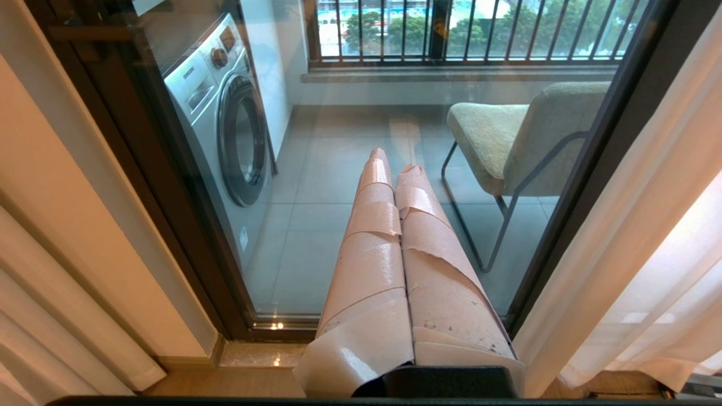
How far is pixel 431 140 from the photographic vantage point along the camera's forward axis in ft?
2.601

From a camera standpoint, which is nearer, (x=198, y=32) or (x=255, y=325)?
(x=198, y=32)

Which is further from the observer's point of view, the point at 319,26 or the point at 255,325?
the point at 255,325

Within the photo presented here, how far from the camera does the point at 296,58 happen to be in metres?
0.687

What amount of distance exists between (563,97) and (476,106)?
15.9 cm

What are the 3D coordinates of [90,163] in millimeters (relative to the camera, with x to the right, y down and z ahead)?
(-498, -87, 668)

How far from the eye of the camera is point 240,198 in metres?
0.943

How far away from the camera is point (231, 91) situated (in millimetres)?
739

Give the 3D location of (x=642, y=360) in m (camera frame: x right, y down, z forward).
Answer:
(0.835, 0.445, 1.075)

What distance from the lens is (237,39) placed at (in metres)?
0.666

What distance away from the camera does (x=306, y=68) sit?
0.699m

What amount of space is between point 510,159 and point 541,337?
1.730 feet

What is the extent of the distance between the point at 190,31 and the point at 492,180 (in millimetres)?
692

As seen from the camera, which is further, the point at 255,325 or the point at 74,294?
the point at 255,325

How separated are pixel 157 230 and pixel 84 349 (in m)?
0.399

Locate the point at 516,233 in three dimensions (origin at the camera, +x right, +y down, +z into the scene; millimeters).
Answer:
(409, 60, 966)

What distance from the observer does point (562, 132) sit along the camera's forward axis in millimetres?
739

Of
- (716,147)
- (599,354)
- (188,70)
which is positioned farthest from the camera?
(599,354)

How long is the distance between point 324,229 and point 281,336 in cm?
53.9

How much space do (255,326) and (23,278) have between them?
68.4 cm

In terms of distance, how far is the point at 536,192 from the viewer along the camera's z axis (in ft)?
2.810

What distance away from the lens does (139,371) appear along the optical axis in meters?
1.096

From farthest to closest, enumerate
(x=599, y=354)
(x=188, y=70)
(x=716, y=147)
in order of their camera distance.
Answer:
(x=599, y=354) → (x=188, y=70) → (x=716, y=147)
